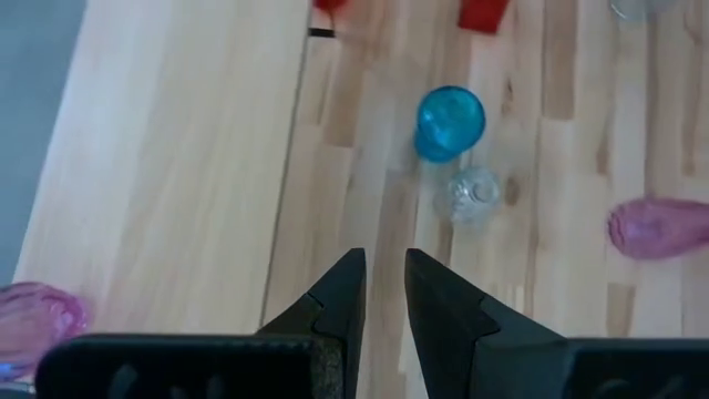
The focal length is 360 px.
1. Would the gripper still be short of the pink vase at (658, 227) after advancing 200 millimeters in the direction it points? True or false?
true
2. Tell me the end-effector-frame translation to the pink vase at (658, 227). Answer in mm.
right 318 millimeters, down 102 millimeters, forward 259 millimeters
